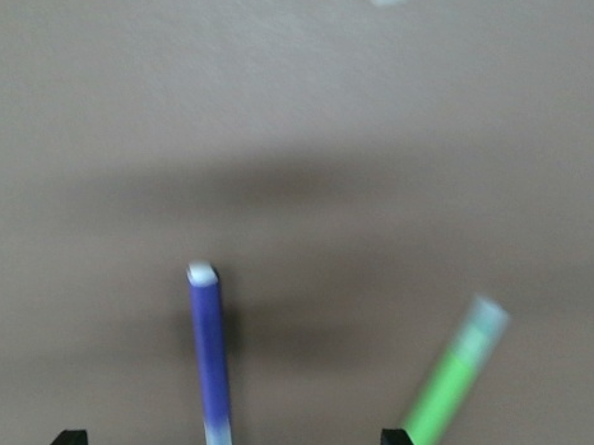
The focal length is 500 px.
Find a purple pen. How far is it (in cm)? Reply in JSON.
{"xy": [213, 370], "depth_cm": 28.1}
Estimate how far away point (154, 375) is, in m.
0.290
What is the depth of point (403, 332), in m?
0.277
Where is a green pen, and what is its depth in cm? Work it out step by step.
Pixel: (453, 380)
Endpoints: (434, 366), (471, 387)
Size in pixels = sqrt((471 - 434)^2 + (387 - 366)^2) = 43 px
True size ≈ 2.6 cm
Depth = focal length * true size / size in pixels = 500 * 2.6 / 43 = 30.2 cm
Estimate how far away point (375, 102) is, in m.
0.240
